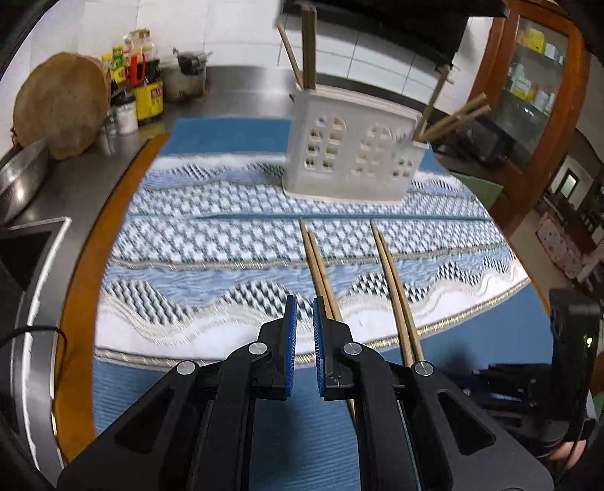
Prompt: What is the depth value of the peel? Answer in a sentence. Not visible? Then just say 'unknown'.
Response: unknown

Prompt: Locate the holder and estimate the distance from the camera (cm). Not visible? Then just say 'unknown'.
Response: (351,159), 27.1 centimeters

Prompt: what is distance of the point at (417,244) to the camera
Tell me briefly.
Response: 29.6 centimeters, roughly.

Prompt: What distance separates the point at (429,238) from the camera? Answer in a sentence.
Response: It's about 30.9 centimeters away.

